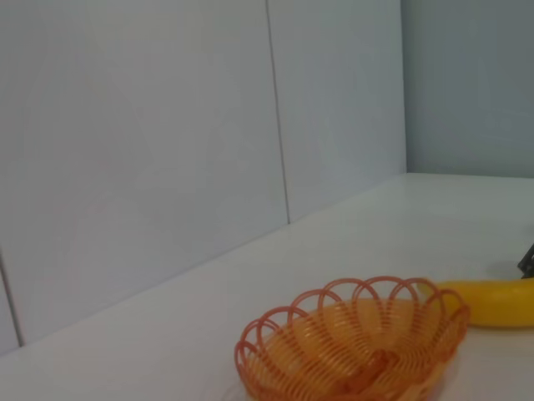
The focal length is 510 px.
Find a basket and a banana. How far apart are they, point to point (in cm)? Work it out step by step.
Basket: at (362, 346), depth: about 39.0 cm
Banana: at (499, 304), depth: about 40.6 cm
Offset across the image: about 11.5 cm
Depth offset = 40.6 - 39.0 = 1.6 cm
Total distance = sqrt(offset across the image^2 + depth offset^2) = sqrt(11.5^2 + 1.6^2) = 11.6 cm
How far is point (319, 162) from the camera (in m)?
0.801
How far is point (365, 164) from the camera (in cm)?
90.8
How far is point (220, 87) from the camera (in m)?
0.625
